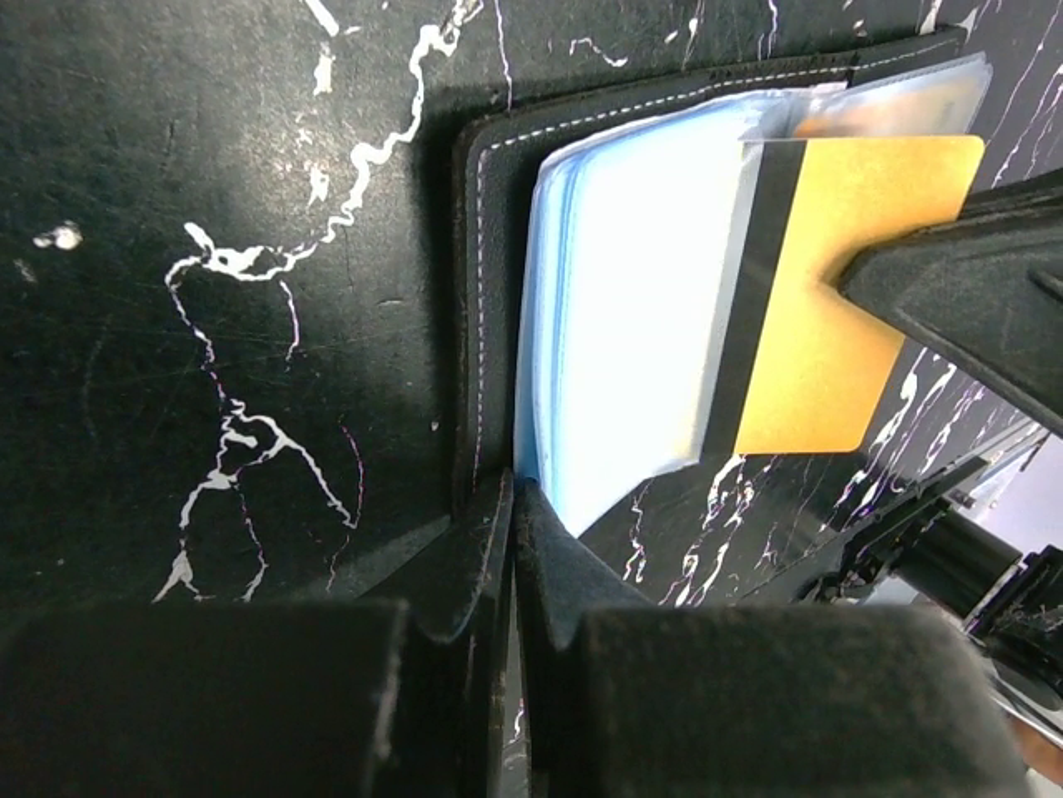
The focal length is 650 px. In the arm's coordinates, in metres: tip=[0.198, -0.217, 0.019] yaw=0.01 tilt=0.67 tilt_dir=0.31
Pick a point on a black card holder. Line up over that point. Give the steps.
Black card holder: at (504, 148)
Going straight down, the gripper lands at: (499, 474)
Offset right in the picture ≈ -0.001 m
Offset up in the picture ≈ 0.077 m
Picture right, in the arm's axes = (cos(yaw), sin(yaw)) = (cos(0.01), sin(0.01)) = (1.000, 0.010)
Picture up, in the arm's axes = (-sin(yaw), cos(yaw)) = (-0.010, 1.000)
Move = offset right * picture right + offset up * picture up = -0.001 * (1.000, 0.010) + 0.077 * (-0.010, 1.000) = (-0.002, 0.077) m
Goal = tip + move = (0.198, -0.217) + (-0.002, 0.077) = (0.196, -0.140) m
Length of the move = sqrt((-0.002)^2 + 0.077^2) = 0.077 m
Lined up before the move (within 0.02 m)? 0.077 >= 0.02, so no
